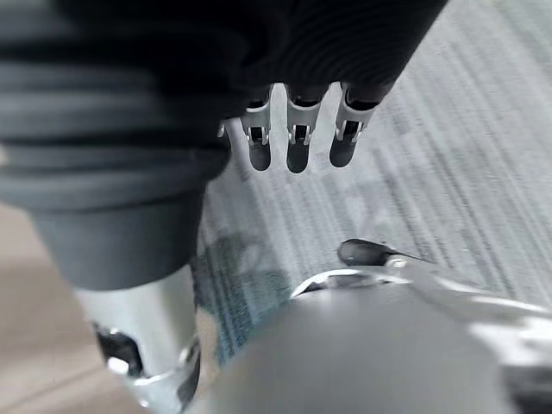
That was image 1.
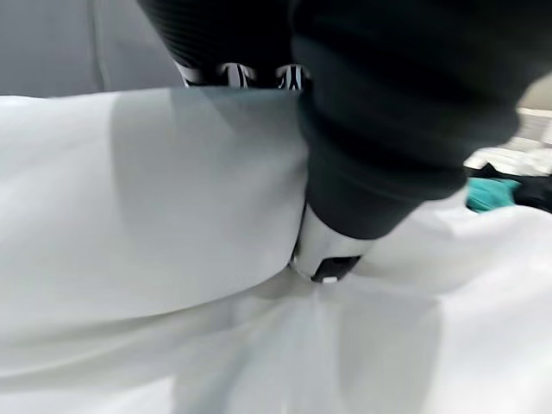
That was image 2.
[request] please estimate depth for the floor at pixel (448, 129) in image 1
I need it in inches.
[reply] 21.3
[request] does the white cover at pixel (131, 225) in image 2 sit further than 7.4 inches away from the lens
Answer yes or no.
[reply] no
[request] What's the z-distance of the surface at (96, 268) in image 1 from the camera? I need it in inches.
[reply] 2.4
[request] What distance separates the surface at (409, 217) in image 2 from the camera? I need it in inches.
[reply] 6.1
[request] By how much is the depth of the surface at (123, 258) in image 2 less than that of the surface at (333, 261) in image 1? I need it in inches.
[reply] 17.9
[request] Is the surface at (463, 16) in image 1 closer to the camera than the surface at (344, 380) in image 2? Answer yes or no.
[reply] no
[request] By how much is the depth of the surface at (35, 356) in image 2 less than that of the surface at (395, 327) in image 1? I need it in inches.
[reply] 1.6
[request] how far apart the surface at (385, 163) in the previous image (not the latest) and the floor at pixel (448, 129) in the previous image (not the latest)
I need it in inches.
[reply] 5.6
